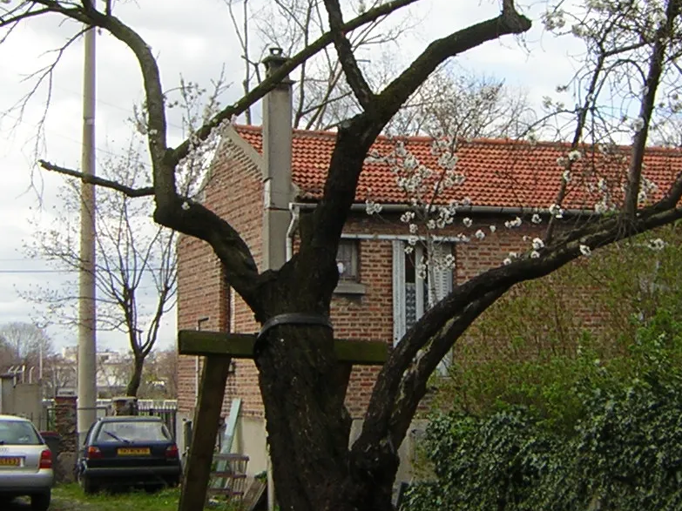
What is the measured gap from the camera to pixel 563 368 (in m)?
14.3

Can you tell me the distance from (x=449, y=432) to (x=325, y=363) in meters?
8.27

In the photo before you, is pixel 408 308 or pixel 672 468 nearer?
pixel 672 468

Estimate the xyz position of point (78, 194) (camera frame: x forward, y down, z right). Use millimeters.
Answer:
(29185, -1379, -5880)

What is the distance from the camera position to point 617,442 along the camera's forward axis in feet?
41.6

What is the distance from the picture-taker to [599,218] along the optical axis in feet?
26.1

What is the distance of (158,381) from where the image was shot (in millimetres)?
73317

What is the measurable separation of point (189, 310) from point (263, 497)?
611cm

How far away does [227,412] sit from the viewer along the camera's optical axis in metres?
22.8

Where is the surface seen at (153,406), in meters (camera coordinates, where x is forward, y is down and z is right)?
(32.35, 3.80, -4.67)

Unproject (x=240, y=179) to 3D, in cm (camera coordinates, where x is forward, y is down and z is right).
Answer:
(2263, -134, -176)

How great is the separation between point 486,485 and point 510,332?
85.6 inches

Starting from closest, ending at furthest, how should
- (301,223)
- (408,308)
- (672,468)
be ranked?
(301,223)
(672,468)
(408,308)

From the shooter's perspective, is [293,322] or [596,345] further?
[596,345]

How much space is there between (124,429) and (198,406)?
14.7 meters

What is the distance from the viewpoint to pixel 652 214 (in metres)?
7.45

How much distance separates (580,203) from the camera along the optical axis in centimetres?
1897

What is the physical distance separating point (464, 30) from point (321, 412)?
265 cm

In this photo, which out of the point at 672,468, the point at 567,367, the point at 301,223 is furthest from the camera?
the point at 567,367

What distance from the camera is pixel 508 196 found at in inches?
790

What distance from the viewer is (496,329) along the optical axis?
16.2m

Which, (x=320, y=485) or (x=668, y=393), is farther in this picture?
(x=668, y=393)

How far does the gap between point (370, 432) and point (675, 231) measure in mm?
8498
